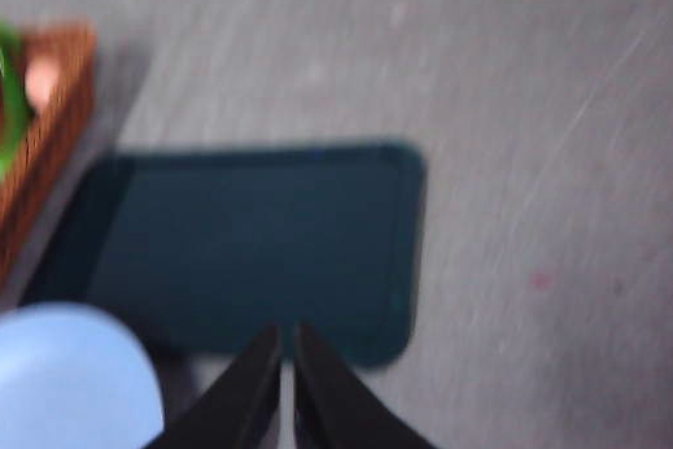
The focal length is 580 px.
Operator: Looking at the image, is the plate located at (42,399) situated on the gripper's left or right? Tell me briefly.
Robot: Easy: left.
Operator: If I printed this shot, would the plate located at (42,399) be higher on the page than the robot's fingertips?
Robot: No.
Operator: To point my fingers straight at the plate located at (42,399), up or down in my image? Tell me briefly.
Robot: Down in the wrist-cam view.
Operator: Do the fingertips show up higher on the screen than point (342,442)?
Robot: Yes.
